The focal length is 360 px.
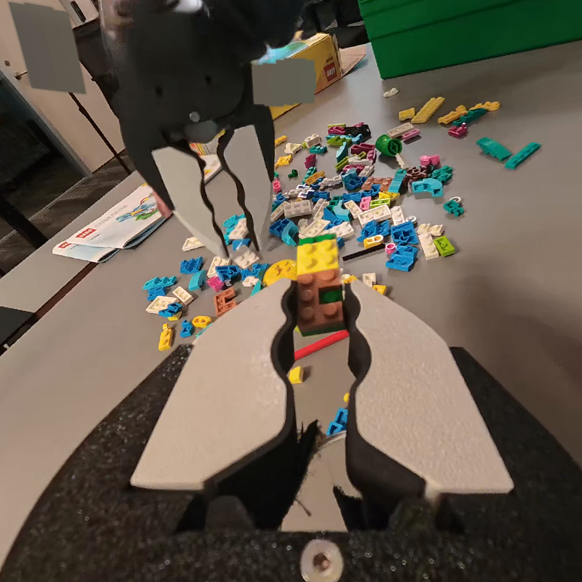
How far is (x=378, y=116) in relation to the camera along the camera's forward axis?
0.430 m

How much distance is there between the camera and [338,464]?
159mm

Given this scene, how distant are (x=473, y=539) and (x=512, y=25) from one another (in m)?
0.523

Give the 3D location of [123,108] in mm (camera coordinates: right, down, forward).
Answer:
(-97, -108, 234)

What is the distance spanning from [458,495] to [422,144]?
347 millimetres

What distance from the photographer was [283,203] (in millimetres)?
345

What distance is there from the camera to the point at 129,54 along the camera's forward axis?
208mm

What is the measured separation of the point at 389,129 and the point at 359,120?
0.063 meters

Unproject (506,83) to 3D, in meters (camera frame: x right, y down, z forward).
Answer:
(0.226, -0.212, 0.371)

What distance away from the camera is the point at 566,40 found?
0.381 metres

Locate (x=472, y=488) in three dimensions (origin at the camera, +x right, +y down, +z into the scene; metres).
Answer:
(0.032, 0.034, 0.059)

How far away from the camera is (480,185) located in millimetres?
266

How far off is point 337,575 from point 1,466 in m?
0.285

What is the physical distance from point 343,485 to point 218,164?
450 mm

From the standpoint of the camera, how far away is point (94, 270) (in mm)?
413

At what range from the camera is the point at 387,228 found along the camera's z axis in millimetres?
265

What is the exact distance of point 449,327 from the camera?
0.620 feet
